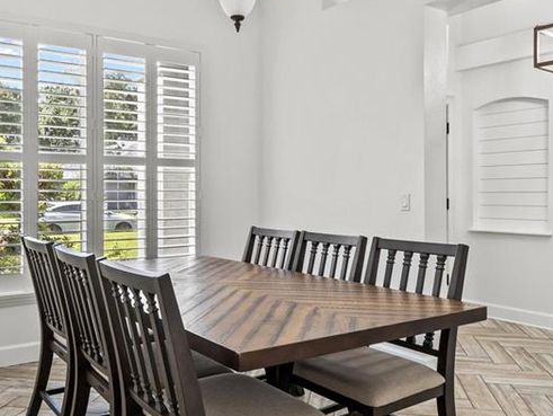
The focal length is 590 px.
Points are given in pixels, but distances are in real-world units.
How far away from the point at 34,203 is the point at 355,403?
2.75 metres

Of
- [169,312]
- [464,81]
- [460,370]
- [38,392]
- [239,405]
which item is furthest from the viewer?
[464,81]

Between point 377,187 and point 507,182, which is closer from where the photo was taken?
point 377,187

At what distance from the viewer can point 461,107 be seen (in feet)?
18.0

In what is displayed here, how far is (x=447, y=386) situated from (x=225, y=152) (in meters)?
3.05

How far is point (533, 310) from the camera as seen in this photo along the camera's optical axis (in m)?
5.07

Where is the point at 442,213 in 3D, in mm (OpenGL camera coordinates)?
(1074, -35, -3911)

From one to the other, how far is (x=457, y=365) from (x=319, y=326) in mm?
2430

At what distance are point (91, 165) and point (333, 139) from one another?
1.80 metres

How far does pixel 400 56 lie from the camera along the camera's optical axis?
396cm

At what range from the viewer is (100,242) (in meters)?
4.25

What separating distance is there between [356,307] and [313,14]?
311cm

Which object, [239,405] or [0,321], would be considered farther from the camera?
[0,321]

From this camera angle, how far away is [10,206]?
3.87m

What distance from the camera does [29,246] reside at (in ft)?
8.58

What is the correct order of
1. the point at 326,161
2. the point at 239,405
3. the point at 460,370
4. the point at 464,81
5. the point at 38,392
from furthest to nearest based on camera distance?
1. the point at 464,81
2. the point at 326,161
3. the point at 460,370
4. the point at 38,392
5. the point at 239,405

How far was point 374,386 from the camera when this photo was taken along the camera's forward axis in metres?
2.12

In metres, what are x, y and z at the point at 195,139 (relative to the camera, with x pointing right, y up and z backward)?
(-0.66, 0.55, -4.73)

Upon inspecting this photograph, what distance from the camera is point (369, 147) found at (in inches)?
167

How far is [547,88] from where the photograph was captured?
4.91 m

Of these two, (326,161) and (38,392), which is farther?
(326,161)

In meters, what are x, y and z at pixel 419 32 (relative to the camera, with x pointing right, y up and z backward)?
(0.90, 1.12, -3.79)

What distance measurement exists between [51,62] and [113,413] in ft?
9.18
